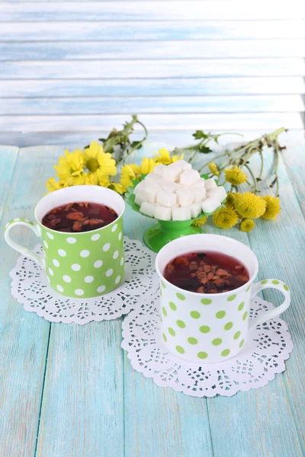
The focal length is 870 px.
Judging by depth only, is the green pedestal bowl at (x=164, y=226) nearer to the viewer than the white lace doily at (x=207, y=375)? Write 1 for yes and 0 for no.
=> 0
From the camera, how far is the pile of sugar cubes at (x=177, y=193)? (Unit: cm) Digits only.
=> 80.5
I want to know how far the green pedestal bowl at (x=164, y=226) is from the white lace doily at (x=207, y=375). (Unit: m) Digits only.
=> 0.191
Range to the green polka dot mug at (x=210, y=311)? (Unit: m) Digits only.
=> 0.673
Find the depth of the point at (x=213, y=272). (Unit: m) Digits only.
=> 0.704
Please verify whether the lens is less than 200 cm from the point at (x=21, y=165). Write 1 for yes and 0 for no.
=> 1
